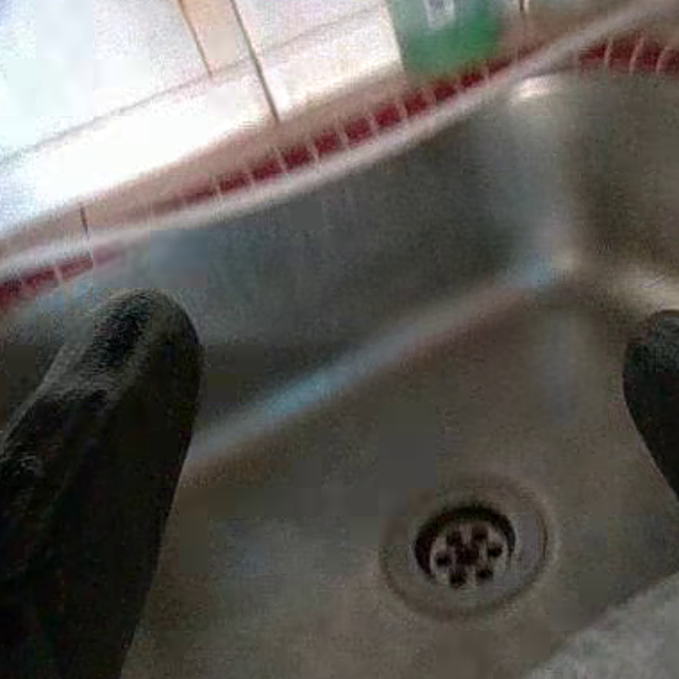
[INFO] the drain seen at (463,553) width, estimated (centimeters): 7.9
